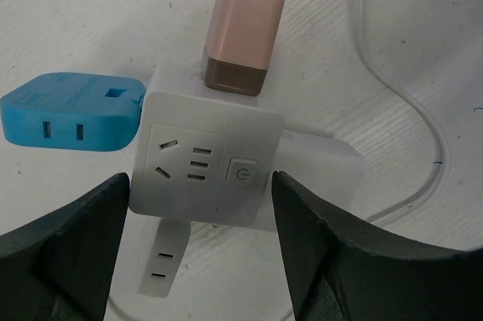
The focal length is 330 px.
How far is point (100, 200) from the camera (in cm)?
11.4
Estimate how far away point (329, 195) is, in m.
0.171
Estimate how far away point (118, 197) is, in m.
0.133
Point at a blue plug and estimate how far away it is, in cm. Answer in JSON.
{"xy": [61, 111], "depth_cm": 12.9}
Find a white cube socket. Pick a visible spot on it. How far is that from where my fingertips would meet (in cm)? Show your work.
Where the fingertips would meet: pixel (201, 176), depth ~ 14.8 cm
White cube socket: pixel (207, 141), depth ~ 13.6 cm
Forward = object depth - fingertip depth = 13.6 - 14.8 = -1.2 cm
Right of the fingertips ~ 0.3 cm
Down from the fingertips ~ -1.7 cm
Distance = sqrt(forward**2 + right**2 + down**2) = sqrt((-1.2)**2 + 0.3**2 + (-1.7)**2) = 2.1 cm
